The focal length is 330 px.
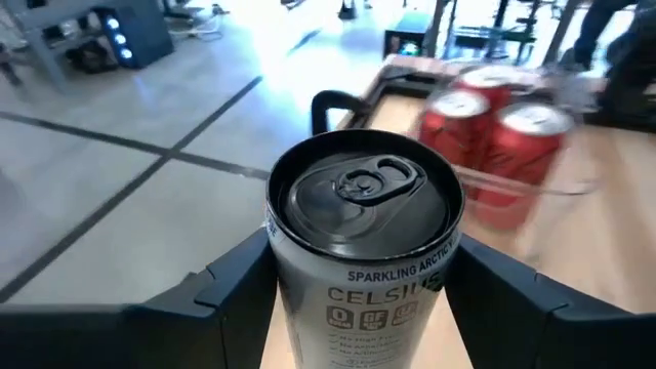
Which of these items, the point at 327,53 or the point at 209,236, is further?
the point at 327,53

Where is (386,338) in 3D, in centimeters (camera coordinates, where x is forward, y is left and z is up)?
(9.4, -1.6, -4.3)

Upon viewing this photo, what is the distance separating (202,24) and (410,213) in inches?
167.28

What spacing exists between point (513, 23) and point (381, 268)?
3160mm

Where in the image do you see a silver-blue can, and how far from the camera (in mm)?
[361,255], 79 mm

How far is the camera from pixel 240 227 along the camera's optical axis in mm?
1509

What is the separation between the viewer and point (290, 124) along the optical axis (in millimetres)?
2133

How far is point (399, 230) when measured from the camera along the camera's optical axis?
0.084 metres

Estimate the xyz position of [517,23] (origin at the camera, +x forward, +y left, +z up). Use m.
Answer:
(2.534, -1.432, 1.272)

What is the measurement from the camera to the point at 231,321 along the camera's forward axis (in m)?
0.063

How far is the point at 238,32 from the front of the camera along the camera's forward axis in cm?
348.2

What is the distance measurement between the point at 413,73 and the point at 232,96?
6.753ft

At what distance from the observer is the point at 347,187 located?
0.308ft

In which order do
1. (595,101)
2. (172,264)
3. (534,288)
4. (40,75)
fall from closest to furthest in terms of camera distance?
(534,288)
(595,101)
(172,264)
(40,75)

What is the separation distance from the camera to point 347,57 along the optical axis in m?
2.895

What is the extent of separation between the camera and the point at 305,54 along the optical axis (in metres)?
2.989

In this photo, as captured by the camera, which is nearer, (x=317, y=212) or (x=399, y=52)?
(x=317, y=212)

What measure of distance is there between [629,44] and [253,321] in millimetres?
612
